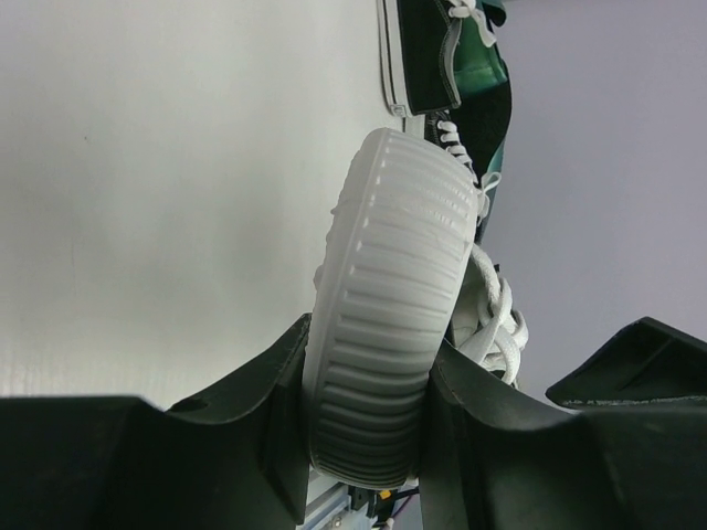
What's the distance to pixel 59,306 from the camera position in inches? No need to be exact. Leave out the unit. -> 8
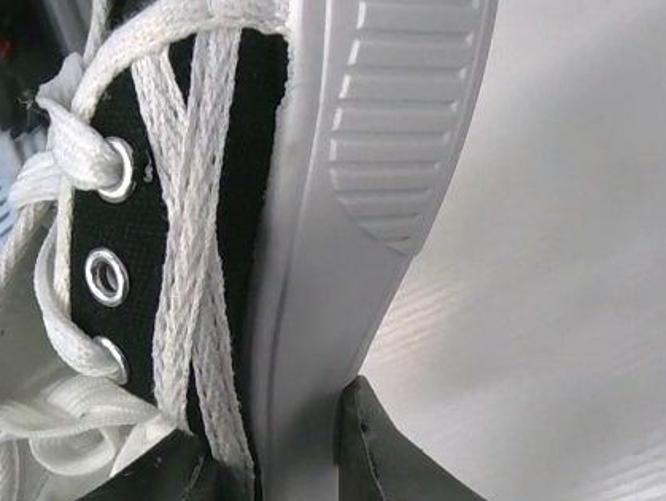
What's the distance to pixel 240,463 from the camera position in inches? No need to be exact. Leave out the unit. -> 4
